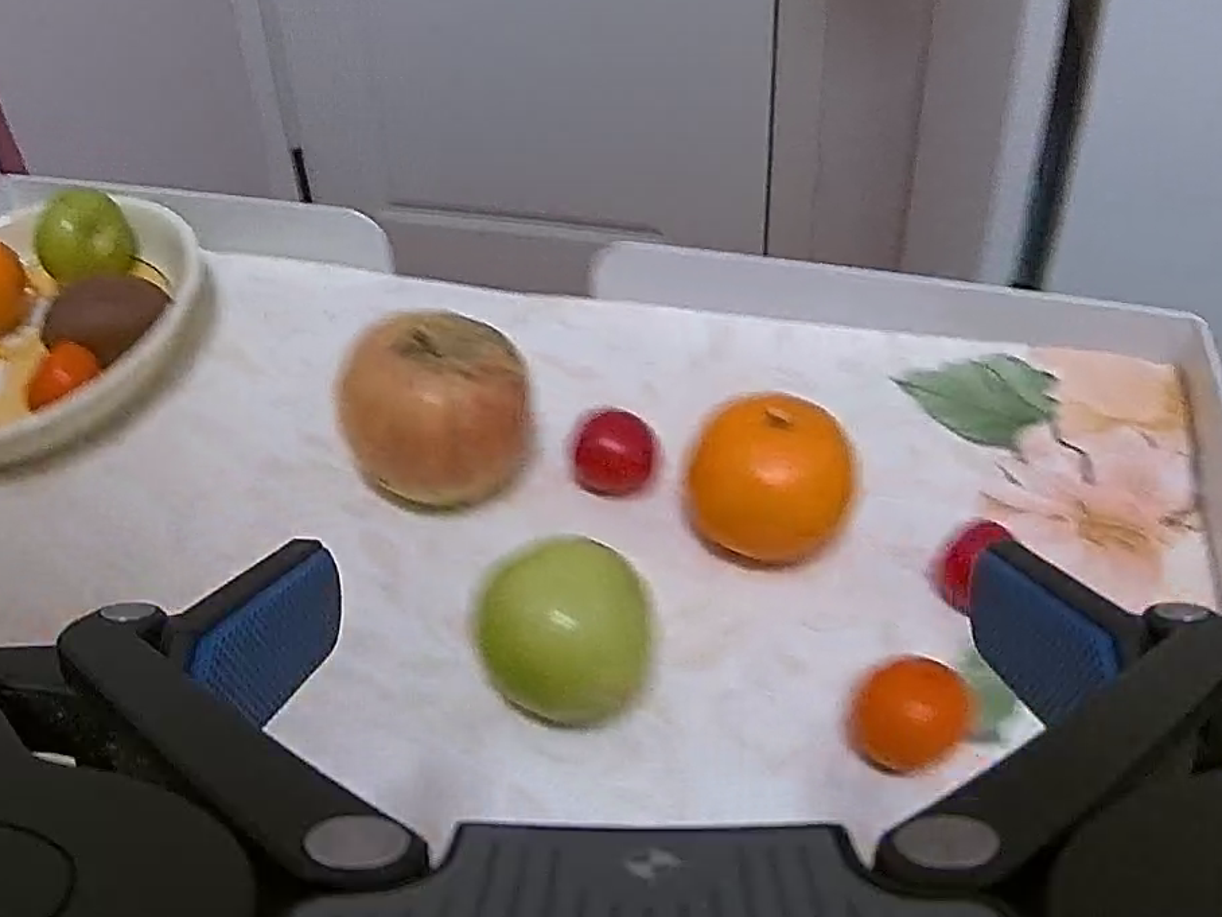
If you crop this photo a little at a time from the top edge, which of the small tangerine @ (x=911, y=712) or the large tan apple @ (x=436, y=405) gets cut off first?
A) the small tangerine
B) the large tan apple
B) the large tan apple
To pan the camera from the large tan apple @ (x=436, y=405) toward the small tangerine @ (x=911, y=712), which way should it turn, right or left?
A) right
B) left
A) right
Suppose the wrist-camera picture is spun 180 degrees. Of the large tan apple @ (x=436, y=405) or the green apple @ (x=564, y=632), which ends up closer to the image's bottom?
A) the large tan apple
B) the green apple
A) the large tan apple
